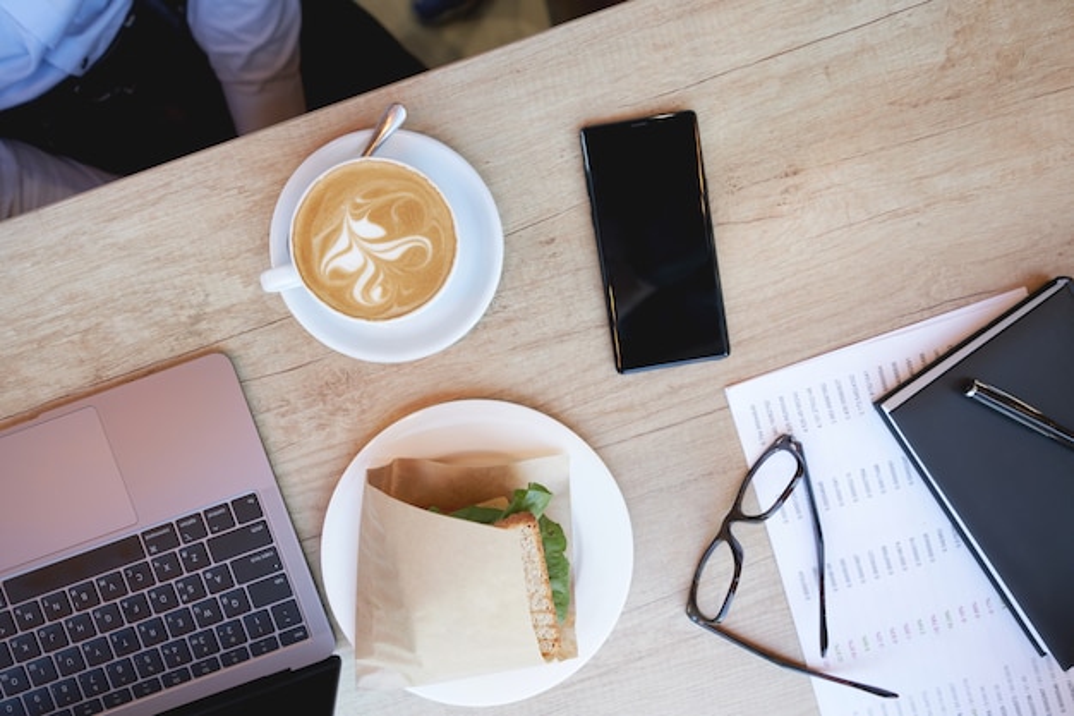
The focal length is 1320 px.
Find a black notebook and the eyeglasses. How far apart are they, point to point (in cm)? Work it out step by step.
Black notebook: at (1004, 457), depth ~ 81.2 cm
Eyeglasses: at (731, 558), depth ~ 83.8 cm
Offset across the image ~ 17.7 cm
Depth offset = 83.8 - 81.2 = 2.6 cm
Straight-line distance = sqrt(offset across the image**2 + depth offset**2) = sqrt(17.7**2 + 2.6**2) = 17.9 cm
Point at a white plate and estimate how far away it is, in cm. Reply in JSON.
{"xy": [503, 442], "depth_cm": 82.3}
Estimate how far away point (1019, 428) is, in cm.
81.1
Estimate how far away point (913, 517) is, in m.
0.841
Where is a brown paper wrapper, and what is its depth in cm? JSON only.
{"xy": [446, 574], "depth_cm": 78.0}
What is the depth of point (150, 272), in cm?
81.8
